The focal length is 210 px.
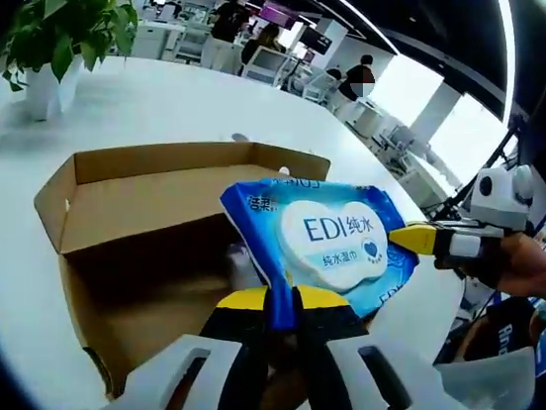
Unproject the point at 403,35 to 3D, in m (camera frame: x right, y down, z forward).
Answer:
(2.896, -3.819, 2.810)

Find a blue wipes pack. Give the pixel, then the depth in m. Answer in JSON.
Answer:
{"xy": [328, 239], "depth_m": 0.138}

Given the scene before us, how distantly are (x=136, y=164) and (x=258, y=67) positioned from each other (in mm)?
2550

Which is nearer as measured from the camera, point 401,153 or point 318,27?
point 401,153

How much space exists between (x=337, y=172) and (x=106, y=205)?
1.712 ft

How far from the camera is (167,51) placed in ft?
7.131

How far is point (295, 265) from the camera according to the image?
11.9 cm

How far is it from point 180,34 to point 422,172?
3.457 m

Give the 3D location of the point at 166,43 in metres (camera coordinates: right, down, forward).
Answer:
(-1.567, -2.250, 1.999)

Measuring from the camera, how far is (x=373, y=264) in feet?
0.469

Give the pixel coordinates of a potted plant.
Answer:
(55, 39)

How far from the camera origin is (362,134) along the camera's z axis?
416.0 cm

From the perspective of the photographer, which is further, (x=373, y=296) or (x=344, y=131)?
(x=344, y=131)

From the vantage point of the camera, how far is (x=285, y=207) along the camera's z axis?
0.138m

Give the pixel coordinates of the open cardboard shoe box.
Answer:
(108, 207)

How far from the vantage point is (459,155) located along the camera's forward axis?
3021 mm

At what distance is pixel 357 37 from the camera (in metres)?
4.472

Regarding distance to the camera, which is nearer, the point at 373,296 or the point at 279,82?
the point at 373,296

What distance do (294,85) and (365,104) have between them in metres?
1.990

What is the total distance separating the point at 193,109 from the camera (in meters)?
0.448
